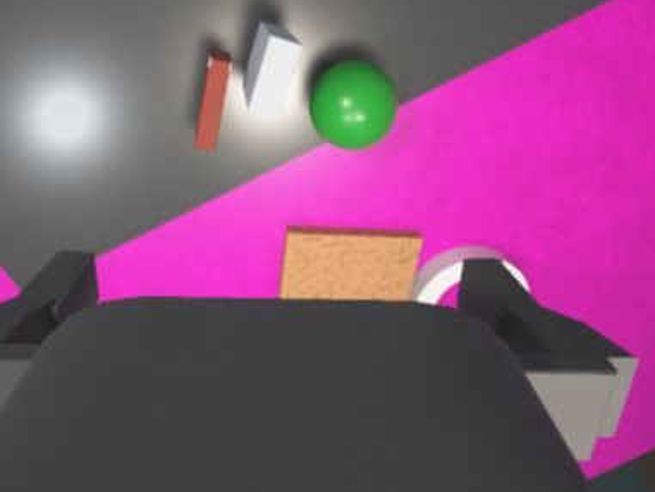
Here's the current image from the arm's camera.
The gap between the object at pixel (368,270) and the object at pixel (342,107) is 3.4 inches.
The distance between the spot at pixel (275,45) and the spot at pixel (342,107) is 2.7 inches.
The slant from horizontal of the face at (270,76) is 1°.
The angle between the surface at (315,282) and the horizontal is 0°.
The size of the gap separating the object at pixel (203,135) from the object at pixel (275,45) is 0.6 inches.
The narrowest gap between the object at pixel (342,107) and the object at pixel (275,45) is 1.0 inches.
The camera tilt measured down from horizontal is 59°.
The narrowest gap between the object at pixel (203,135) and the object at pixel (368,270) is 4.1 inches.
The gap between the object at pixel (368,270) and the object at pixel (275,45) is 4.7 inches.
